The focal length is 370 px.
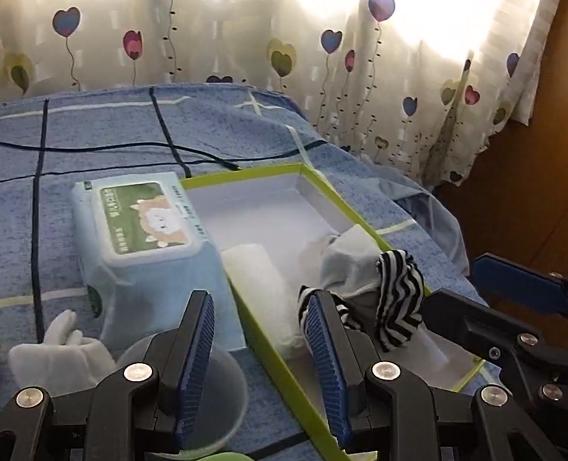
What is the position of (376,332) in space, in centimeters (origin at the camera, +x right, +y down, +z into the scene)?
(7.0, 7.7, 26.1)

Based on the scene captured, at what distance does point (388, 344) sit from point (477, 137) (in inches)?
31.64

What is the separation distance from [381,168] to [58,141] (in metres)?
0.700

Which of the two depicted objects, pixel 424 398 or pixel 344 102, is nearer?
pixel 424 398

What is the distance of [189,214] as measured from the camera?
0.852 ft

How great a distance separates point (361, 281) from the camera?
0.909 feet

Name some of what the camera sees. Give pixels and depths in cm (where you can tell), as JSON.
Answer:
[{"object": "translucent bowl", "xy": [227, 396], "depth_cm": 17.3}, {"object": "white sock", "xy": [64, 355], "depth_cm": 16.2}, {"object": "pale grey sock", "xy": [350, 257], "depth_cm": 28.2}, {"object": "black cable", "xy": [80, 149]}]

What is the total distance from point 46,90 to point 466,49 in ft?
3.003

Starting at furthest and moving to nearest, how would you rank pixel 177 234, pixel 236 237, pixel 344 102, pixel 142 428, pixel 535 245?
pixel 535 245 > pixel 344 102 > pixel 236 237 > pixel 177 234 > pixel 142 428

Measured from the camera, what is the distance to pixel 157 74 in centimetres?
55.7

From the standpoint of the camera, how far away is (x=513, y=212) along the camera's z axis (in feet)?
2.943

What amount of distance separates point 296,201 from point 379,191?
0.391 feet

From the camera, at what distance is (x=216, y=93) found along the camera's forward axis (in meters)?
0.543

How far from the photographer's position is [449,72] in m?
0.779

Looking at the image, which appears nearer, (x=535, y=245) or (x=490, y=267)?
(x=490, y=267)

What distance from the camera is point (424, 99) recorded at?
2.635 ft

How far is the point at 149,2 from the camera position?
0.477 meters

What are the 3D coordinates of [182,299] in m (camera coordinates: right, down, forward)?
(-0.061, 0.043, 0.216)
